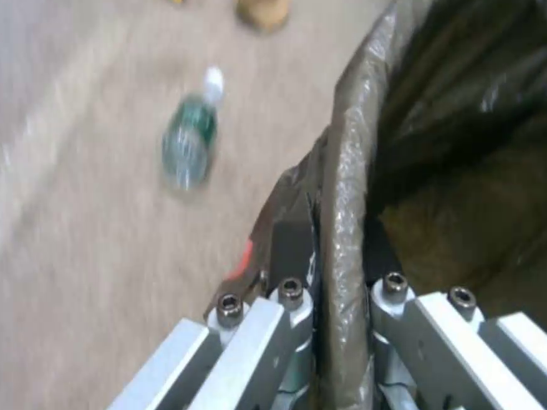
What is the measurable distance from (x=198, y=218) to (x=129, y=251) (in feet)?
0.268

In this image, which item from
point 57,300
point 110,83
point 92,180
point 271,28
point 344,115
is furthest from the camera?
point 271,28

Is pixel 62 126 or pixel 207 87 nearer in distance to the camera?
pixel 62 126

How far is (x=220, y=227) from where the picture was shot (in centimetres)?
37.4

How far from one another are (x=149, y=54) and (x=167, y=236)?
223 mm

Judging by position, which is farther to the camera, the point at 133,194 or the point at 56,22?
the point at 56,22

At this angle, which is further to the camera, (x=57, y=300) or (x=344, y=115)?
(x=57, y=300)

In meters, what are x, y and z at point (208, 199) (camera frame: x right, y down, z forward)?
(-0.080, -0.005, 0.384)

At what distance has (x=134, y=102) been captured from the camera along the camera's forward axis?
1.294 ft

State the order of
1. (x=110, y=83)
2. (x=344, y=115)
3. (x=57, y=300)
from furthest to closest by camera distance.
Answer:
(x=110, y=83) > (x=57, y=300) > (x=344, y=115)

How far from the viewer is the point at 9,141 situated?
0.305 metres

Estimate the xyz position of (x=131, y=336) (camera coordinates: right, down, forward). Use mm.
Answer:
(-129, 91, 281)

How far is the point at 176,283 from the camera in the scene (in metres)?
0.321

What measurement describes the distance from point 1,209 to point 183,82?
246 mm

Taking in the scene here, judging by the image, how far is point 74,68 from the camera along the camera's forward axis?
37.5 centimetres

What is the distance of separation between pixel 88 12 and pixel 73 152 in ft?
0.606

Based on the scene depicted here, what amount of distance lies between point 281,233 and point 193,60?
42.5 centimetres

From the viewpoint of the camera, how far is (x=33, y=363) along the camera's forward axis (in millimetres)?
243

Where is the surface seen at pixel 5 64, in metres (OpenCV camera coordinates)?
(-0.288, -0.114, 0.337)

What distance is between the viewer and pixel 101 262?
297 millimetres

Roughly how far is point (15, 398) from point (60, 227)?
0.112m

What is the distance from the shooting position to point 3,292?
0.831 feet

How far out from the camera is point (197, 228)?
1.181ft
